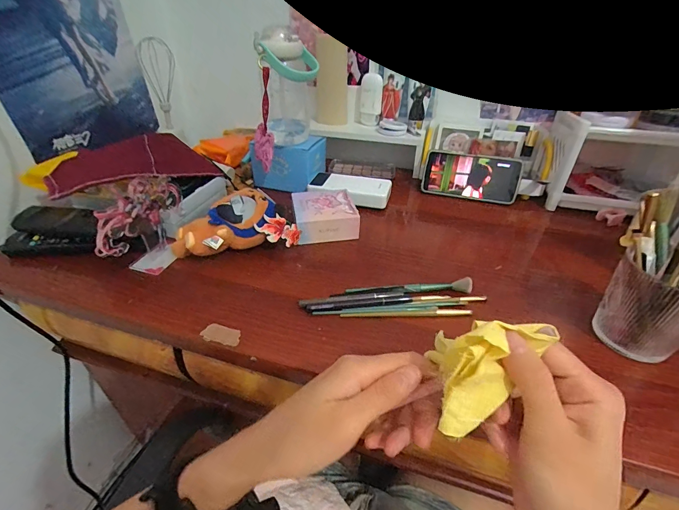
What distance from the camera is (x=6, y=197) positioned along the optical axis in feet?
1.566

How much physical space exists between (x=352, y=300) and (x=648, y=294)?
11.42 inches

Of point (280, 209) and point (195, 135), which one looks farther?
point (195, 135)

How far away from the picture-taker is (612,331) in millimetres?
360

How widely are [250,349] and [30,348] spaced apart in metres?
0.443

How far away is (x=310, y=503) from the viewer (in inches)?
15.29

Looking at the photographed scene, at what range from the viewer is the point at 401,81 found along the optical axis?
2.163ft

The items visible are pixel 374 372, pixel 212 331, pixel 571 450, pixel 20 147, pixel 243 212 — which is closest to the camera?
pixel 571 450

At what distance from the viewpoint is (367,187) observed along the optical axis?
1.903ft

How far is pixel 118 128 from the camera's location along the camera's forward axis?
25.44 inches

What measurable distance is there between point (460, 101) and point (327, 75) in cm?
27.7

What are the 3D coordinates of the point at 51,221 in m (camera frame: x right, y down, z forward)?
(-0.396, -0.045, 0.457)

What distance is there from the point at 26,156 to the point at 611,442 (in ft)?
2.547

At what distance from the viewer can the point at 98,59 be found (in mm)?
576

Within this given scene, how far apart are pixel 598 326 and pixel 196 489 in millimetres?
422

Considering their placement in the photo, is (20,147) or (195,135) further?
(195,135)

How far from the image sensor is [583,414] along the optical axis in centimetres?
17.3

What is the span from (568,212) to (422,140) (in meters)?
0.294

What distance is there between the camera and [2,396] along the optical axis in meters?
0.526

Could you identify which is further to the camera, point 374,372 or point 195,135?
point 195,135

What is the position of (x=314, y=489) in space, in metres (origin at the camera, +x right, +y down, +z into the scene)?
(-0.032, 0.288, 0.410)

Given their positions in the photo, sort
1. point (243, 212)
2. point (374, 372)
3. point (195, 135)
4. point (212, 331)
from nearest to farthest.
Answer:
point (374, 372) → point (212, 331) → point (243, 212) → point (195, 135)

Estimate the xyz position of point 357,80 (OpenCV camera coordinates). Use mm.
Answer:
(37, -367, 701)
